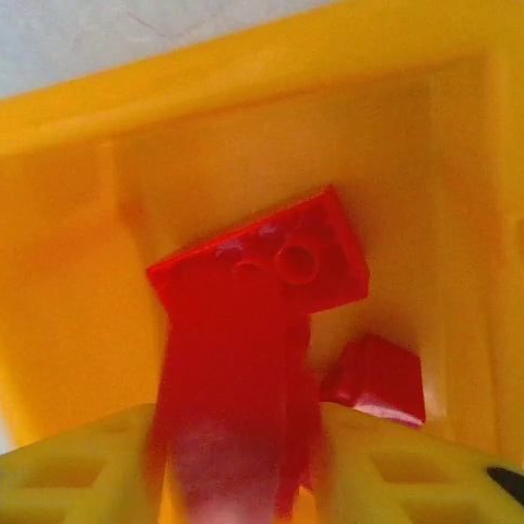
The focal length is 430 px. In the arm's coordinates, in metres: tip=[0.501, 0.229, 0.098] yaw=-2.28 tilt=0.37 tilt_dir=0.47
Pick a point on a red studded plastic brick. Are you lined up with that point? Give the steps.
Red studded plastic brick: pixel (266, 257)
Spot straight below the gripper: (235, 425)
Error right in the image ~ -0.004 m
Error up in the image ~ 0.026 m
Image right, in the arm's axes = (cos(yaw), sin(yaw)) = (cos(-2.28), sin(-2.28)) = (-0.651, -0.759)
Image up, in the arm's axes = (-sin(yaw), cos(yaw)) = (0.759, -0.651)
Move = error right * image right + error up * image up = -0.004 * (-0.651, -0.759) + 0.026 * (0.759, -0.651) = (0.022, -0.014) m
Goal = tip + move = (0.501, 0.229) + (0.022, -0.014) = (0.523, 0.215) m
Length of the move = sqrt(0.022**2 + (-0.014)**2) = 0.026 m
Lined up (within 0.02 m)? 0.026 >= 0.02, so no
